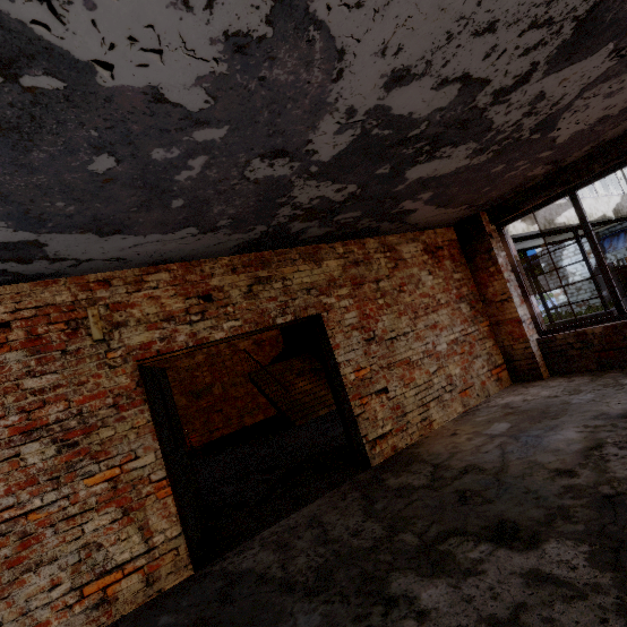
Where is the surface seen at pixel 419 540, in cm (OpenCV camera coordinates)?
(85, 182, 288)

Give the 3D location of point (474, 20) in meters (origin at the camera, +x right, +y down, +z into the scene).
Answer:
(0.93, -1.69, 2.10)

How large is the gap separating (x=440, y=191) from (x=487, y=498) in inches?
145

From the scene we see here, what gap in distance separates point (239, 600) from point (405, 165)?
13.7 ft

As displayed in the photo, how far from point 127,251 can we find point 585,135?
5557 mm

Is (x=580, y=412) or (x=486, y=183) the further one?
(x=486, y=183)

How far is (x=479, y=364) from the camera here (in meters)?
6.45

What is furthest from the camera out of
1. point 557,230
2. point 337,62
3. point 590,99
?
point 557,230

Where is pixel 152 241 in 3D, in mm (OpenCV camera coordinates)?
(-1566, -698, 3541)

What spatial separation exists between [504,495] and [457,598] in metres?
1.23

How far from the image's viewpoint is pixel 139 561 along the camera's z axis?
339cm

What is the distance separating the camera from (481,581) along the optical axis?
7.37 ft

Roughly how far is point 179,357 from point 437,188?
10592 millimetres

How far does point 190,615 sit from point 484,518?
98.2 inches

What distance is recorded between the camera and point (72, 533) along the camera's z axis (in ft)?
10.6

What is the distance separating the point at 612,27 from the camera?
257 cm

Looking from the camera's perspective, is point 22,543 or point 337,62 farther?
point 22,543

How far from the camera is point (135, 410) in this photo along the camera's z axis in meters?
3.69

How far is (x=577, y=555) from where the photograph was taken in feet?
7.21

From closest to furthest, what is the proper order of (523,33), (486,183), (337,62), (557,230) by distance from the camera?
(337,62), (523,33), (486,183), (557,230)

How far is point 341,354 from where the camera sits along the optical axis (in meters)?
5.08

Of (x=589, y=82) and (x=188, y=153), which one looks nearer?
(x=188, y=153)

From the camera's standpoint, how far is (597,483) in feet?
9.33
